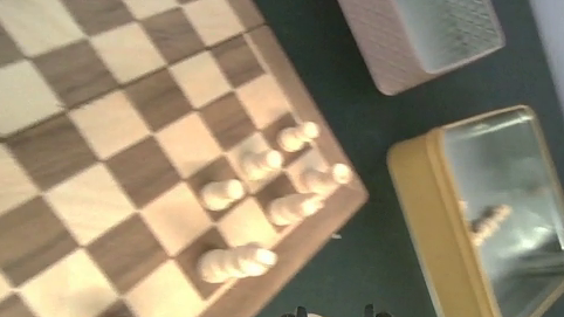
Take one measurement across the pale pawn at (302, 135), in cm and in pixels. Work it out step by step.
Real span ≈ 2.8 cm
Endpoints: (279, 143), (319, 130)
Apparent span = √((319 − 279)² + (143 − 130)²) = 42 px
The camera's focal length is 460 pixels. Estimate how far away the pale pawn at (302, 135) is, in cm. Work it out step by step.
Depth = focal length × real span ÷ apparent span = 460 × 2.8 ÷ 42 = 30.7 cm
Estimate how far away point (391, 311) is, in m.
0.36
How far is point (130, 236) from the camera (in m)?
0.23
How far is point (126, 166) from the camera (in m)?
0.23
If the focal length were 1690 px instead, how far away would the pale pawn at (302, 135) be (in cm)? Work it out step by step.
Depth = focal length × real span ÷ apparent span = 1690 × 2.8 ÷ 42 = 112.7 cm
